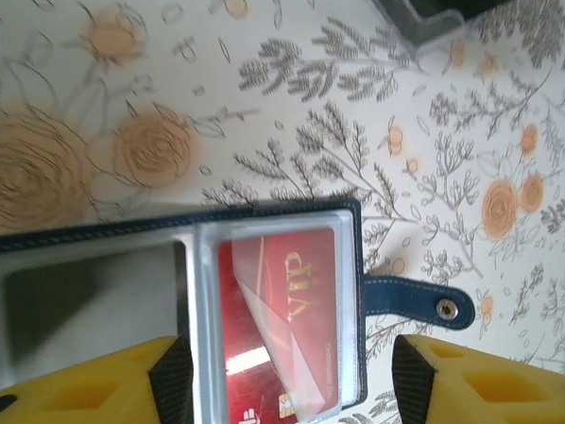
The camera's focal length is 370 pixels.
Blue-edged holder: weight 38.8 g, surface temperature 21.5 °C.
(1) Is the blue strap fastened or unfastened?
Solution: Unfastened
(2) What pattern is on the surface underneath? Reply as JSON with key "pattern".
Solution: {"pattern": "flowers and leafy sprigs"}
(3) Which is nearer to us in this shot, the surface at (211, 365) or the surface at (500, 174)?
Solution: the surface at (211, 365)
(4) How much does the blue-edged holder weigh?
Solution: The blue-edged holder weighs 38.8 g.
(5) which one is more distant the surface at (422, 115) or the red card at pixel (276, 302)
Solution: the surface at (422, 115)
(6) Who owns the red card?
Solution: I can't tell from the photo who owns the red card.
